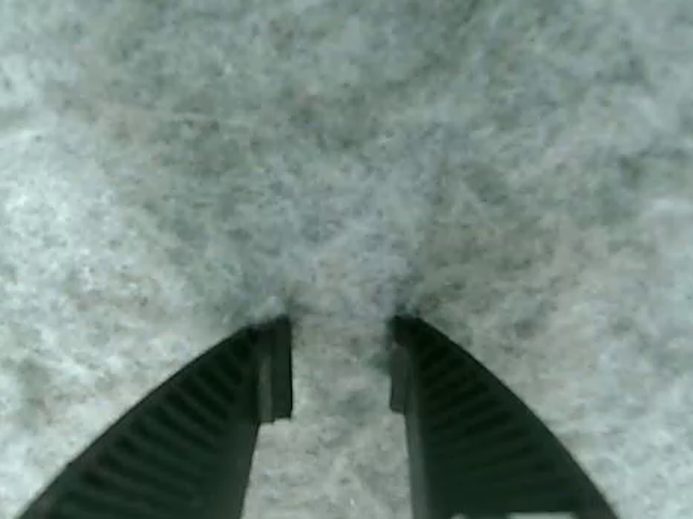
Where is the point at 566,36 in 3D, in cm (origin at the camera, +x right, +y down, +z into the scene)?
(3.5, -3.6, 10.9)

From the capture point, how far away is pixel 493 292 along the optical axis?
0.137m

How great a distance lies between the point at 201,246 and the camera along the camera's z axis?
131 millimetres

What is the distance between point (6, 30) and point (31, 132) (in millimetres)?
18

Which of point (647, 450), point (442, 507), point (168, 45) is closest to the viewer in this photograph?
point (442, 507)

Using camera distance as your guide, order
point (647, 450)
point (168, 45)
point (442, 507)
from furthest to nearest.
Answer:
point (647, 450), point (168, 45), point (442, 507)

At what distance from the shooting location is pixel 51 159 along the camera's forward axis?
11.9 centimetres

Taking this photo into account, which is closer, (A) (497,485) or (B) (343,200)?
(A) (497,485)

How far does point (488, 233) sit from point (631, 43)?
1.60 inches

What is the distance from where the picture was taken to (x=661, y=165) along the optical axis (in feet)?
0.399

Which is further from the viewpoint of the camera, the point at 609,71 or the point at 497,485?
the point at 609,71

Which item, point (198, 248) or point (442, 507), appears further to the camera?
point (198, 248)

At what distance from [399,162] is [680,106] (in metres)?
0.048

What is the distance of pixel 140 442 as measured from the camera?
0.098m

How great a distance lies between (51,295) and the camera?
13.5cm

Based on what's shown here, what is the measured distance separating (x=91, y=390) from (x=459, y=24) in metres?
0.107

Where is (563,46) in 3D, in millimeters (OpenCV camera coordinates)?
(35, -35, 110)

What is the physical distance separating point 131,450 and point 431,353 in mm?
46

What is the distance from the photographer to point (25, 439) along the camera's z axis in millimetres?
155

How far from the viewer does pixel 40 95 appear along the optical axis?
112 millimetres

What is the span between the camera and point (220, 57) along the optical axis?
0.361ft

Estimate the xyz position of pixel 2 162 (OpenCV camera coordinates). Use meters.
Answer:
(-0.062, -0.017, 0.119)

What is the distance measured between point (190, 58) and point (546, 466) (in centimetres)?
8.1
